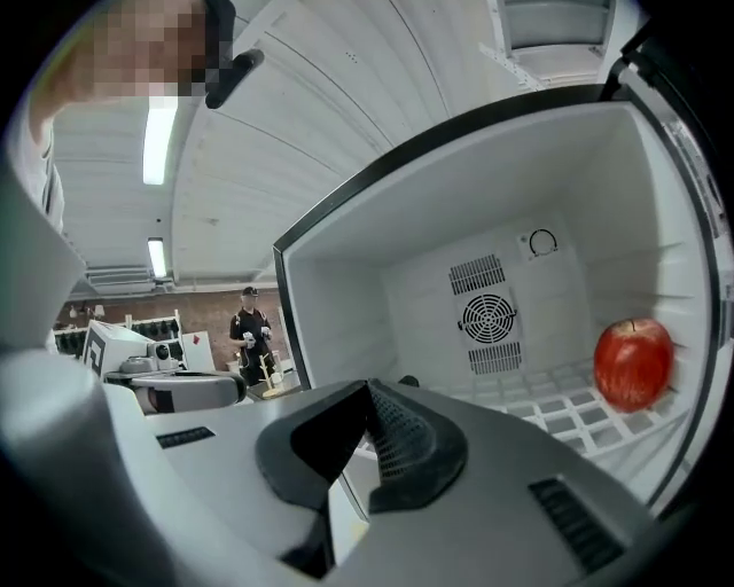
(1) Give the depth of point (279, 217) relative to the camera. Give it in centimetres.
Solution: 244.8
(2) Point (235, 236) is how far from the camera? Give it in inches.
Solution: 98.4
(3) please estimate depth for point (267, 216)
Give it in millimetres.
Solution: 2331
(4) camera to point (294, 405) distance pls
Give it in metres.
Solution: 0.070
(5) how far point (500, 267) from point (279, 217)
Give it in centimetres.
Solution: 297.4
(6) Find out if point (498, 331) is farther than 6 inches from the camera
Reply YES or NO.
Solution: YES
